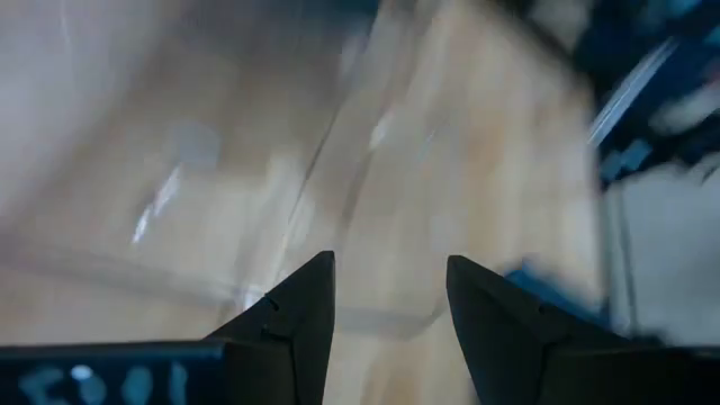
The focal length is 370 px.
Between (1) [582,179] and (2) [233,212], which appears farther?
(1) [582,179]

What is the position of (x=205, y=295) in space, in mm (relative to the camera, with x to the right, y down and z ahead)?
(-89, 50, 205)

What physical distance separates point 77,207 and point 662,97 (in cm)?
79.1

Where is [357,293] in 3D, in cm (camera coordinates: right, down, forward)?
(-0.4, 6.0, 25.2)

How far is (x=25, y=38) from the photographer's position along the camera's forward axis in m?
0.20

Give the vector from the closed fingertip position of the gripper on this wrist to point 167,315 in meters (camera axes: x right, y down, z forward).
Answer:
(-0.115, 0.039, 0.083)

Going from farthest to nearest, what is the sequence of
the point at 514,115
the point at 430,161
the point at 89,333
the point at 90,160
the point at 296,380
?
the point at 514,115, the point at 430,161, the point at 90,160, the point at 89,333, the point at 296,380

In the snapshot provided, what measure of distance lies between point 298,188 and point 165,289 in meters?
0.10

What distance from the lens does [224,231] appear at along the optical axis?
222mm

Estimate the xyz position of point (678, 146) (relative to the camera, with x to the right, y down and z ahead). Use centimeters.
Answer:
(55.5, -10.4, 63.4)

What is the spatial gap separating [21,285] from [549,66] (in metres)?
0.60

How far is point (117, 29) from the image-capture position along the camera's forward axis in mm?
230

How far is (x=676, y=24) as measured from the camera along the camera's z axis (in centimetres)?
50.6

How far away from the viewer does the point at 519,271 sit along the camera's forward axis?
1.089 ft

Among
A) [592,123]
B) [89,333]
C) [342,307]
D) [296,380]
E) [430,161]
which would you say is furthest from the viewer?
[592,123]

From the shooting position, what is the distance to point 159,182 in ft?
0.70

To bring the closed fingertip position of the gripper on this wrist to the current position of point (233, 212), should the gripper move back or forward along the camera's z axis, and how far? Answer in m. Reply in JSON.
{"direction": "forward", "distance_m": 0.119}

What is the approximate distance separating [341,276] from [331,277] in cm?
16.3

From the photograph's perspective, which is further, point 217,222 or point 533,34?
point 533,34

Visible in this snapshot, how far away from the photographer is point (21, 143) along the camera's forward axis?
0.612 feet

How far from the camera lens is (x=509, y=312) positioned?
71mm

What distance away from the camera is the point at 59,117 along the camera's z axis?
0.20 meters

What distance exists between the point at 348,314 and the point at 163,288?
0.369 ft

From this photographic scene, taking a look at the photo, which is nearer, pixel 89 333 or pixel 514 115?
pixel 89 333

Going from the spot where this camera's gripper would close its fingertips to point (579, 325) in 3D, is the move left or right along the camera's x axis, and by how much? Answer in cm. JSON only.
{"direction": "right", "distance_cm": 2.9}

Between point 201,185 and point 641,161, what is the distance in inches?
29.78

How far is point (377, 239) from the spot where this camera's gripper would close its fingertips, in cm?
16.6
